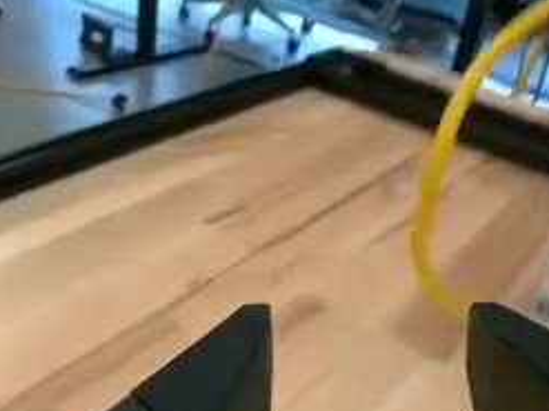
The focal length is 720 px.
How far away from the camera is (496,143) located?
0.618m

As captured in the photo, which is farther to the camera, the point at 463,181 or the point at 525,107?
the point at 525,107

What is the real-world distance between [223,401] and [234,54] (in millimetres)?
3479

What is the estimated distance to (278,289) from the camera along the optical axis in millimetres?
406

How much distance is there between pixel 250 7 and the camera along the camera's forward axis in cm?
363.1

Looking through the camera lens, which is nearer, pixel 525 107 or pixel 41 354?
pixel 41 354

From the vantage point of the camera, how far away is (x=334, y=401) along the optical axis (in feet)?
1.098

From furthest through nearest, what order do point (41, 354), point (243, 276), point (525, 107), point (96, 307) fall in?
point (525, 107) > point (243, 276) > point (96, 307) > point (41, 354)

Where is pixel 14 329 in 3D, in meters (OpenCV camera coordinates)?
(-0.125, 0.060, 0.348)

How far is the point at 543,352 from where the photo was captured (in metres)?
0.083

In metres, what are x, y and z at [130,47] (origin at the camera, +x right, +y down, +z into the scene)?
(-0.675, -0.738, 3.390)

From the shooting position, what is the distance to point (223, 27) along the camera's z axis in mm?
3717

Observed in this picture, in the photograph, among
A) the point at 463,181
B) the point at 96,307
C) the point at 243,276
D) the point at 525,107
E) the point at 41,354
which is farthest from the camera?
the point at 525,107

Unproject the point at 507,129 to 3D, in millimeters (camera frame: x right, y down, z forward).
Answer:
(208, -67, 638)

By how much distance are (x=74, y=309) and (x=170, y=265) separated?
2.58 inches

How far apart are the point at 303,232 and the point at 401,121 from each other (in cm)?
23.8

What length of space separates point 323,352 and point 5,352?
153 millimetres

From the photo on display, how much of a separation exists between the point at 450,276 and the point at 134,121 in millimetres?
261

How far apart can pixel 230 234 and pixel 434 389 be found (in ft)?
0.539

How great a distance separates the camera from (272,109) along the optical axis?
65.0 centimetres

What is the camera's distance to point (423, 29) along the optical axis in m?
2.917

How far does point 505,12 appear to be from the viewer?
0.847 ft

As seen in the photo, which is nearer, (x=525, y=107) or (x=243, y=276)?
(x=243, y=276)
